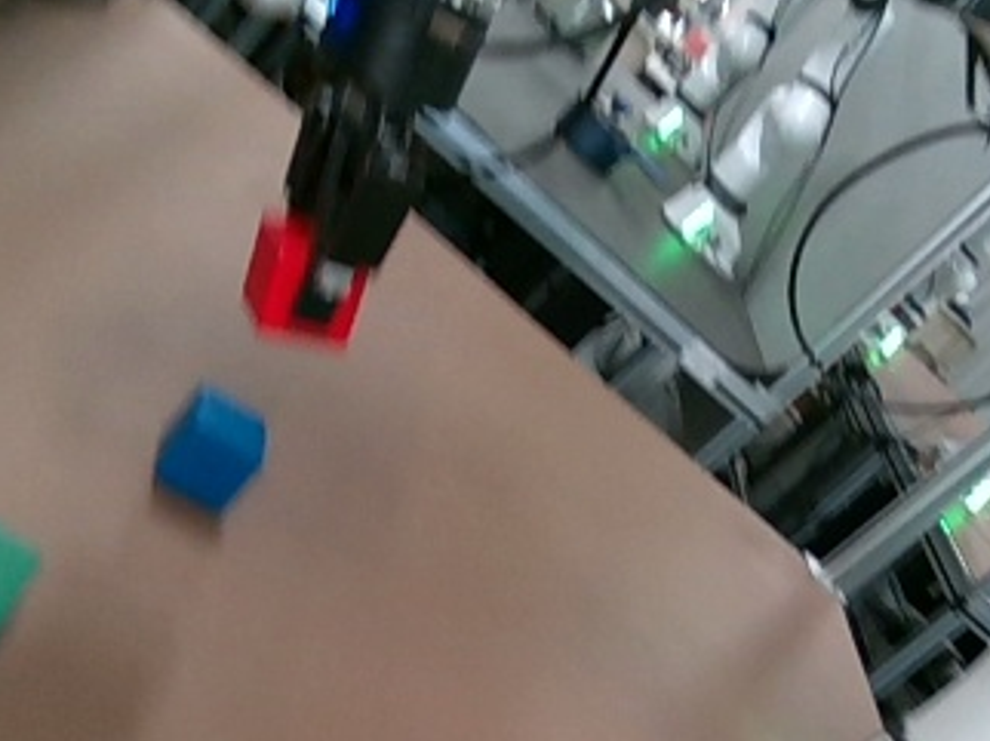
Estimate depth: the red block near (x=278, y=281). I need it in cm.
approximately 61 cm
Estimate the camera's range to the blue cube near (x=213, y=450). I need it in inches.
approximately 29 in
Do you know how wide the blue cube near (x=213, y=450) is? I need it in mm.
approximately 59 mm
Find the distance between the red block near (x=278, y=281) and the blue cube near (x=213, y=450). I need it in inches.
approximately 7 in
